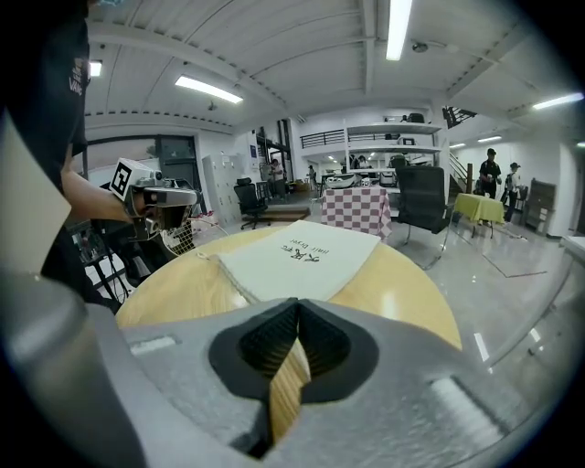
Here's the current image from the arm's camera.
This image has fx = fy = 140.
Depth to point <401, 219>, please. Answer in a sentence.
The estimated depth of point <401, 219> from the camera is 127.3 cm.
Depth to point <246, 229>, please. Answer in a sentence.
The estimated depth of point <246, 229> from the camera is 289.6 cm.
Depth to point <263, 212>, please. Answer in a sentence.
The estimated depth of point <263, 212> from the camera is 365.4 cm.
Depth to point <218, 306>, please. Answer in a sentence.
The estimated depth of point <218, 306> from the camera is 18.2 cm.
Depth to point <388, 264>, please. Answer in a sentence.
The estimated depth of point <388, 264> from the camera is 23.0 cm.
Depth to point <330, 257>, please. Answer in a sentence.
The estimated depth of point <330, 257> from the camera is 27.2 cm.
